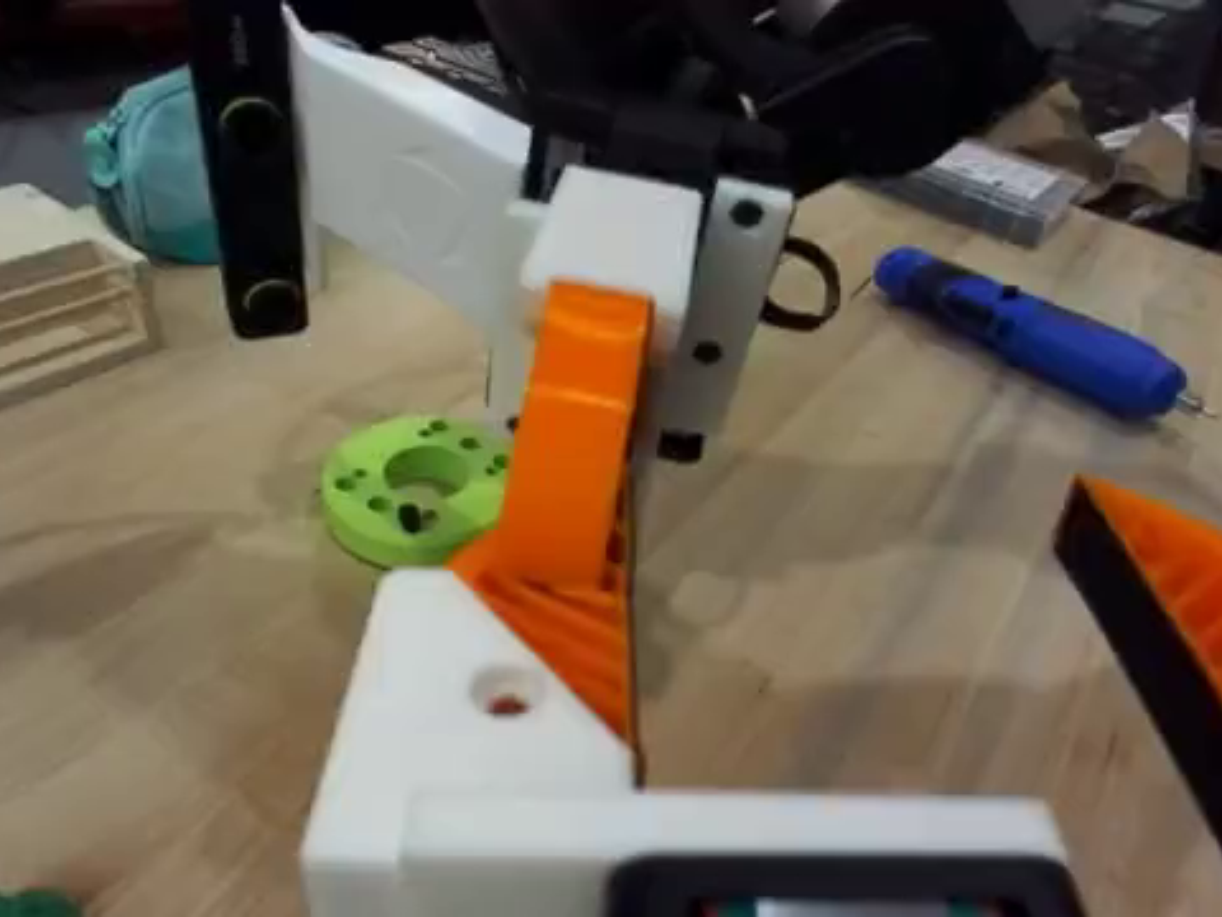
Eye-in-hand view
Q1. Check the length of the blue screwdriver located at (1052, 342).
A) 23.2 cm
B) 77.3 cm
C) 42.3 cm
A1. A

